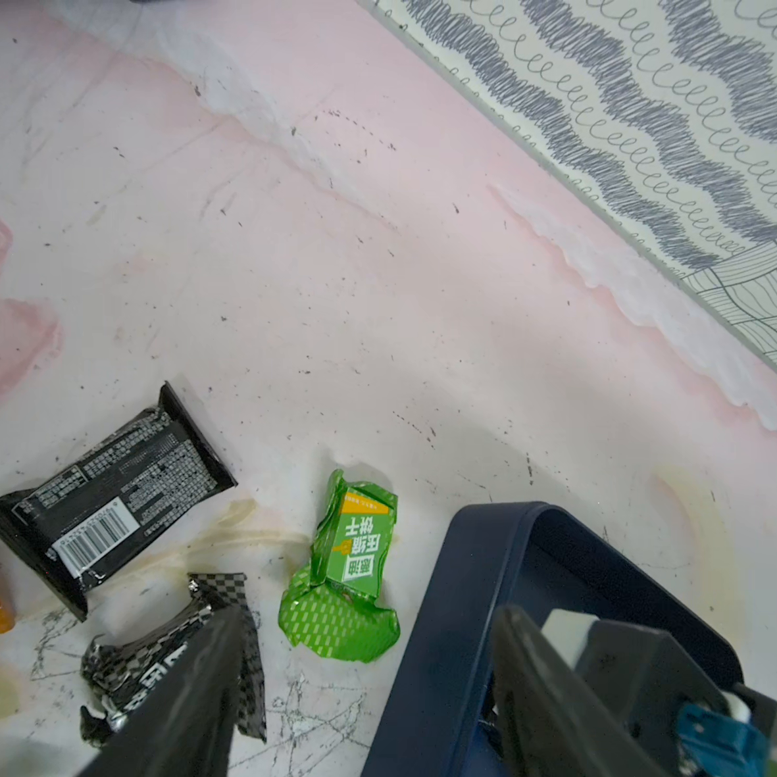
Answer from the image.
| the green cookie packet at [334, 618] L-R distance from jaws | 0.014 meters left |
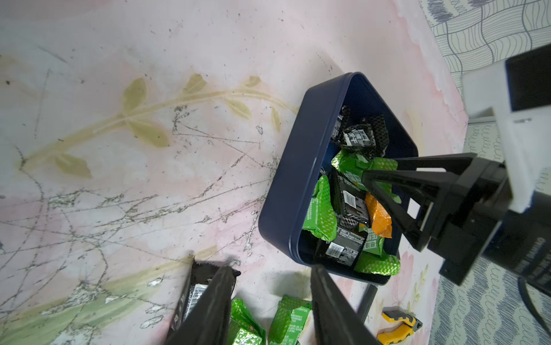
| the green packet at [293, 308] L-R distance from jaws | 0.025 meters right |
